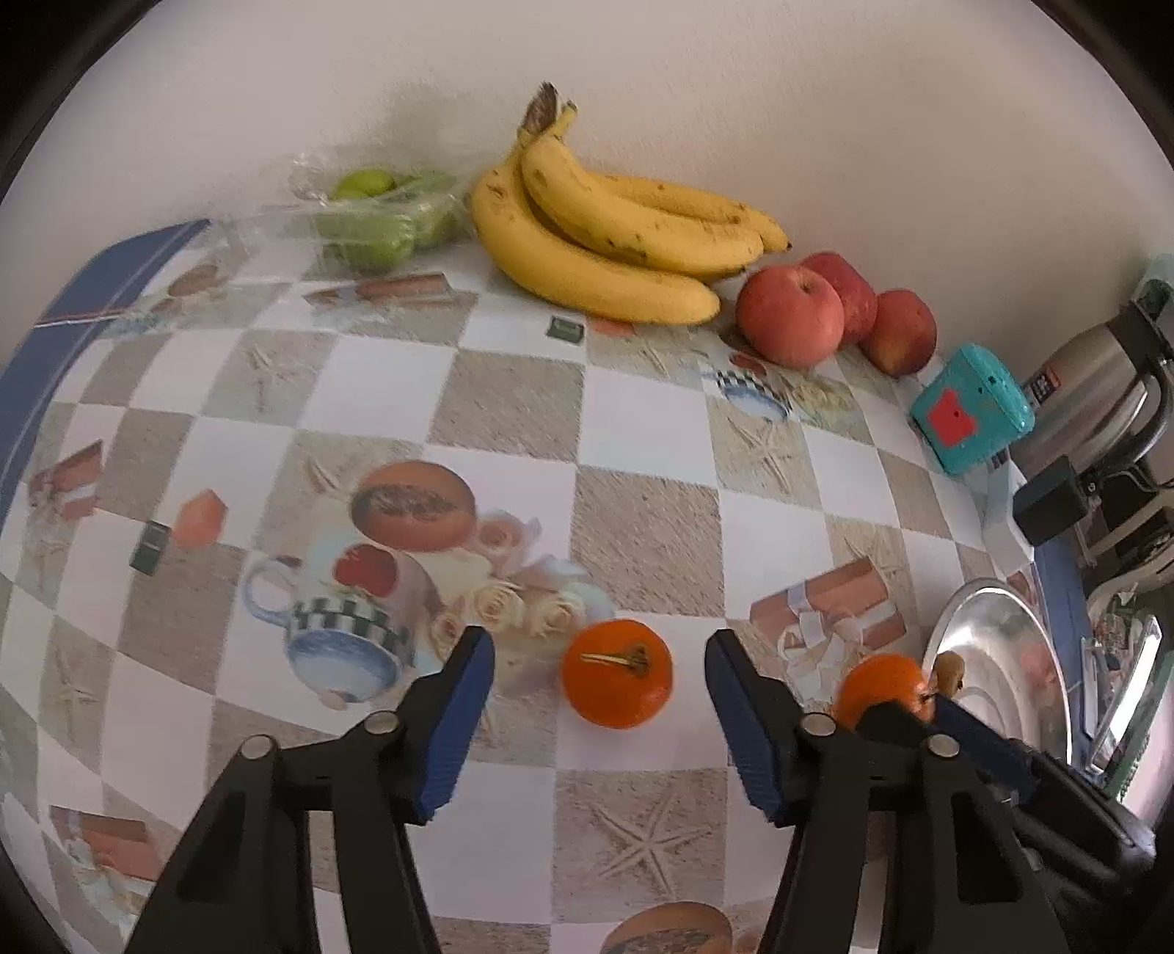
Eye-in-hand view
What's the distance between the teal box located at (x=972, y=409) and the orange located at (x=617, y=667) (m)? Roughly is fine.
=> 0.32
From this photo, how wide is the orange located at (x=617, y=667) (m)? Roughly is fine.
=> 0.03
